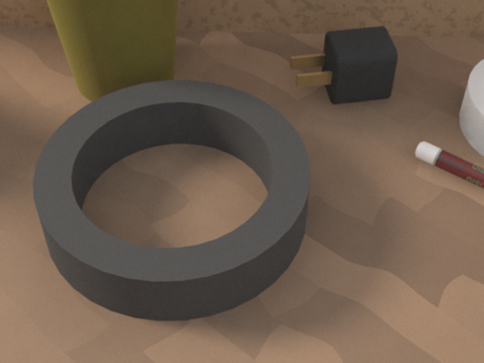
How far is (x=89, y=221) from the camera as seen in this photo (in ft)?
0.917

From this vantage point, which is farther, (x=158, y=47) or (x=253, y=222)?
(x=158, y=47)

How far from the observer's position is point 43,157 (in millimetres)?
301

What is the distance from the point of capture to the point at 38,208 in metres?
0.284

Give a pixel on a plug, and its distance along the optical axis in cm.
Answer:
[352,65], 33.9 cm

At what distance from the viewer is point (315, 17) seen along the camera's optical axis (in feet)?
1.271

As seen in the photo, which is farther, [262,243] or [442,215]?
[442,215]

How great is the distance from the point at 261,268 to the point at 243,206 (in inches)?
1.78

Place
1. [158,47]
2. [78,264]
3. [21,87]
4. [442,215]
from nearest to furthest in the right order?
[78,264] < [442,215] < [158,47] < [21,87]

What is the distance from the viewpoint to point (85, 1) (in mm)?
308

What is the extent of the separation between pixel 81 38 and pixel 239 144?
79mm

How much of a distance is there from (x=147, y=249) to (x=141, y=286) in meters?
0.013

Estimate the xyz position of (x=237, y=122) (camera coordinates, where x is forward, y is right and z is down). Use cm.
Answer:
(31.9, -0.2, -2.4)

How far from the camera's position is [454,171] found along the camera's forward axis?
324 mm

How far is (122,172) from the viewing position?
329 millimetres

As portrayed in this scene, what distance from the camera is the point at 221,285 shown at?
270 mm

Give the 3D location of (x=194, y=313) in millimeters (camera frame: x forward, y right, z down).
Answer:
(278, -17, 47)

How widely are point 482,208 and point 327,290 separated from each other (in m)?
0.076
